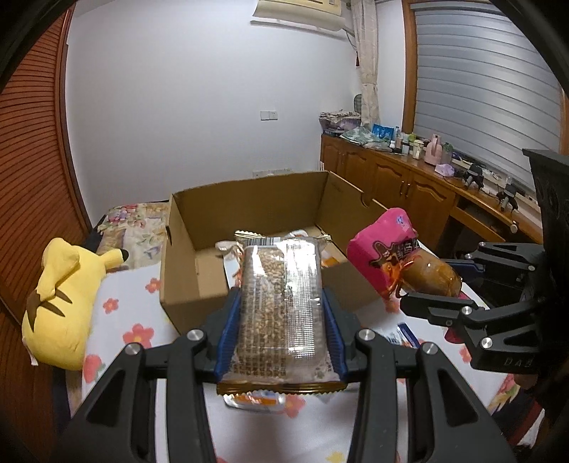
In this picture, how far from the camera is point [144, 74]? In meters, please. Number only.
1.160
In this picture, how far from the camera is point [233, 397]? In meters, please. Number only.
0.188
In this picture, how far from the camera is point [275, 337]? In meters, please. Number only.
0.094
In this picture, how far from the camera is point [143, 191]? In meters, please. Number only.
1.739
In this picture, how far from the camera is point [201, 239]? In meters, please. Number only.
0.393
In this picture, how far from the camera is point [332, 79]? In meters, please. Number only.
1.816
